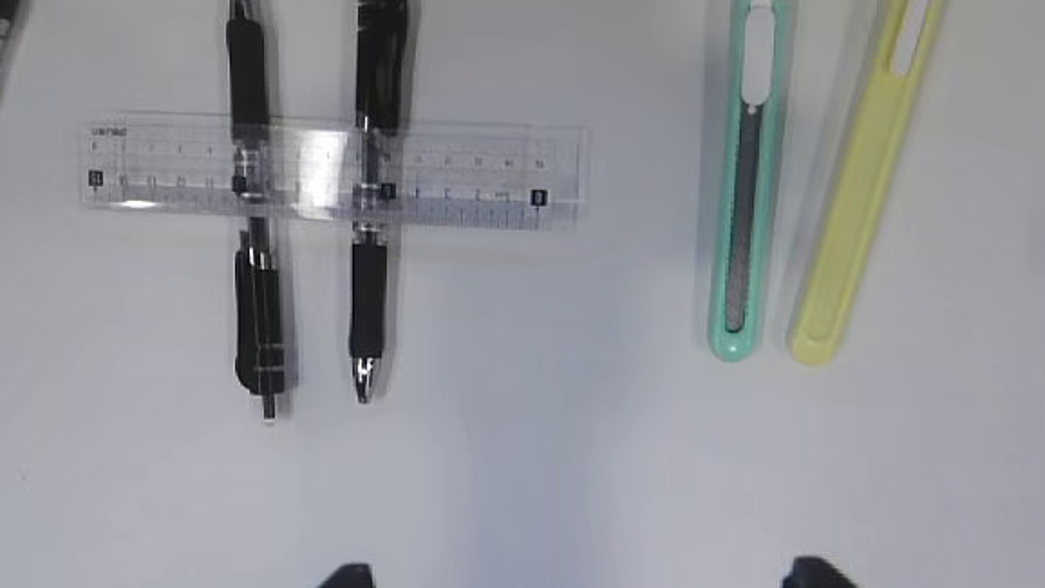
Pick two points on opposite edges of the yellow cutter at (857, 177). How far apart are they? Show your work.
Real size ≈ 1.6 cm
Edges: (838, 172), (888, 186)
Apparent size = √((888 - 838)² + (186 - 172)²) = 52 px
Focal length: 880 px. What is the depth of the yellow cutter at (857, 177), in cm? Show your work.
Depth = focal length · real size / apparent size = 880 · 1.6 / 52 = 27.1 cm
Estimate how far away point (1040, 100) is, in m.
0.278
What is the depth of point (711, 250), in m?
0.294
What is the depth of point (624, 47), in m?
0.289
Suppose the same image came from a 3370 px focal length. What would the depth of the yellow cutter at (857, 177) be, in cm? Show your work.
Depth = focal length · real size / apparent size = 3370 · 1.6 / 52 = 103.7 cm
